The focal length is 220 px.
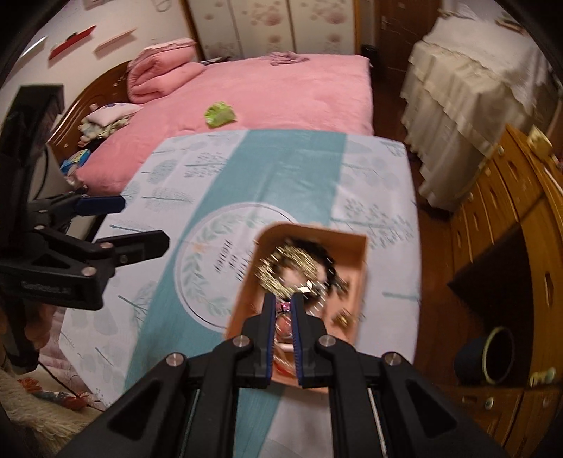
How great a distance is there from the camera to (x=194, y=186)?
0.40 metres

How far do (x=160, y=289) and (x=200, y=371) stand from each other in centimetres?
28.3

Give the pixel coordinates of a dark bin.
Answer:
(489, 356)

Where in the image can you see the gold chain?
(281, 271)

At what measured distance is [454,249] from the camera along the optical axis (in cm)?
82.0

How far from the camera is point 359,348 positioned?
0.721ft

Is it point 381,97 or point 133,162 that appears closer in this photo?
point 133,162

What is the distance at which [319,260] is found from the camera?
27.6 cm

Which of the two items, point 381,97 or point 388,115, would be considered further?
point 381,97

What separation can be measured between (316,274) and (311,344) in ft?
0.62

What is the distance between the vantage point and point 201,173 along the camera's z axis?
413mm

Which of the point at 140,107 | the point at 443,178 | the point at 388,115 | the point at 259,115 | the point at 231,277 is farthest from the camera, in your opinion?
the point at 388,115

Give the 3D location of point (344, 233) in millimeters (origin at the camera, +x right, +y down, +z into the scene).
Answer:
(73, -11, 243)

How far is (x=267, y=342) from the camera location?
3.04 inches

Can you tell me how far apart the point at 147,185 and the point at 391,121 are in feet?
6.36

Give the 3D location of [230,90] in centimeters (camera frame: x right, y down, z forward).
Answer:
(-29.8, -88.0, 99.2)

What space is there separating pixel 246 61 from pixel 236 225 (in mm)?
1979

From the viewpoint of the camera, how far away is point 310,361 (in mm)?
68

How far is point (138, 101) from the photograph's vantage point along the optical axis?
1.32m
